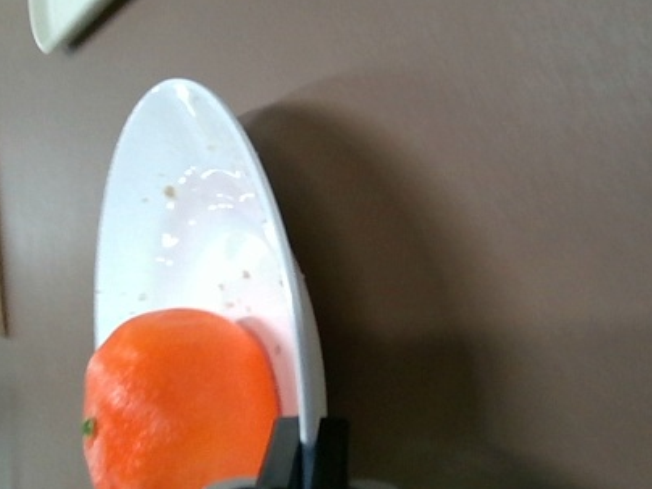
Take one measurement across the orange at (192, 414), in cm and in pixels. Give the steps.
Actual span ≈ 5.9 cm
Opposite edges: (84, 414), (276, 414)
Apparent span = 276 - 84 = 192 px
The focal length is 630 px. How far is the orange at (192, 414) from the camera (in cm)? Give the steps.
Distance = focal length * actual span / apparent span = 630 * 5.9 / 192 = 19.4 cm
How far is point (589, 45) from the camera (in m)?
0.142
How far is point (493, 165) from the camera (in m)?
0.165
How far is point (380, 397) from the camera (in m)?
0.202
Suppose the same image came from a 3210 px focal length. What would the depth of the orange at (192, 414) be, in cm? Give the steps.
Distance = focal length * actual span / apparent span = 3210 * 5.9 / 192 = 98.6 cm
